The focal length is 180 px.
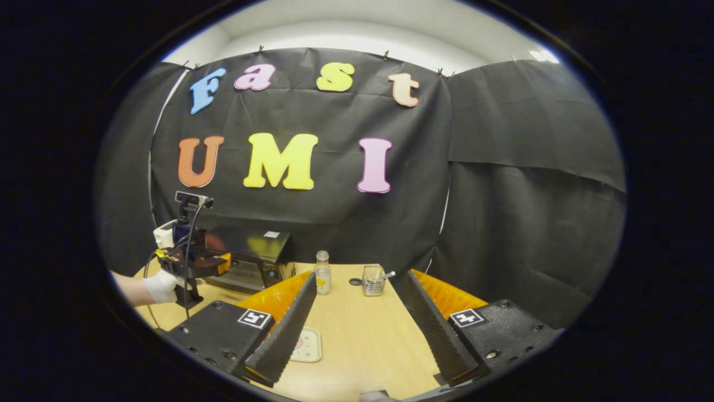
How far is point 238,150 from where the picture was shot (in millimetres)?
668

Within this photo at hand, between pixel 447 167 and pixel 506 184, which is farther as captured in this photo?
pixel 447 167

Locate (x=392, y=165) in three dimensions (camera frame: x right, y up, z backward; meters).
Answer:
(0.166, 0.215, -0.812)

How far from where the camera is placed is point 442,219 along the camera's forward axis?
0.909 m

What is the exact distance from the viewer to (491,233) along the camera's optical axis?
55.5 centimetres

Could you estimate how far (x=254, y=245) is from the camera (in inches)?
18.84

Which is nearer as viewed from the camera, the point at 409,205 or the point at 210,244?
the point at 210,244

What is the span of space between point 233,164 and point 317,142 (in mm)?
426

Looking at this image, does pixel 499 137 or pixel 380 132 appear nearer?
pixel 499 137

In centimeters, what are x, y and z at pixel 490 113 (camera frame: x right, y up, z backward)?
(59.0, 46.9, -52.1)

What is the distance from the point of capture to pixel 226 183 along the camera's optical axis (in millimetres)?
668

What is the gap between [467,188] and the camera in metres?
0.716

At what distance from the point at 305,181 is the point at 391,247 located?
57.2cm

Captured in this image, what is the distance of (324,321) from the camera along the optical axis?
0.409 m

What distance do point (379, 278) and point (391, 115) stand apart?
0.829 meters

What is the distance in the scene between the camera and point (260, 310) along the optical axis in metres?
0.075

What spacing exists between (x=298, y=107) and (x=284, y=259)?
2.478ft
